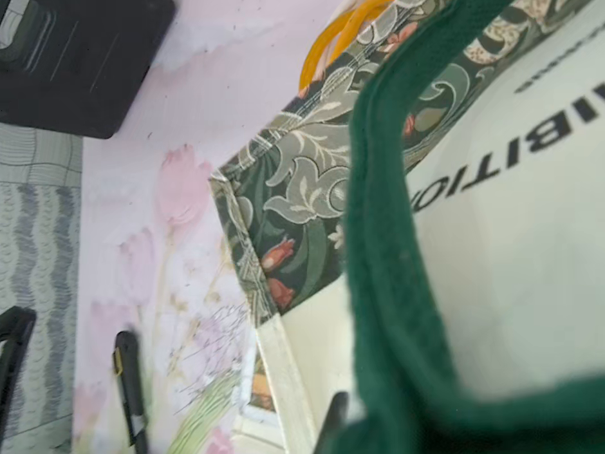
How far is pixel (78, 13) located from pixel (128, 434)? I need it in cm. Around 51.8 centimeters
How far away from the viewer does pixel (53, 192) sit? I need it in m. Around 0.786 meters
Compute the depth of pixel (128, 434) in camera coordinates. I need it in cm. Around 66.3 centimeters
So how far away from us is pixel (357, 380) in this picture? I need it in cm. Around 7.6 centimeters
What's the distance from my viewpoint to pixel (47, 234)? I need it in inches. Around 30.8 inches
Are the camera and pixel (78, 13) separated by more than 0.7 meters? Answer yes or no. No
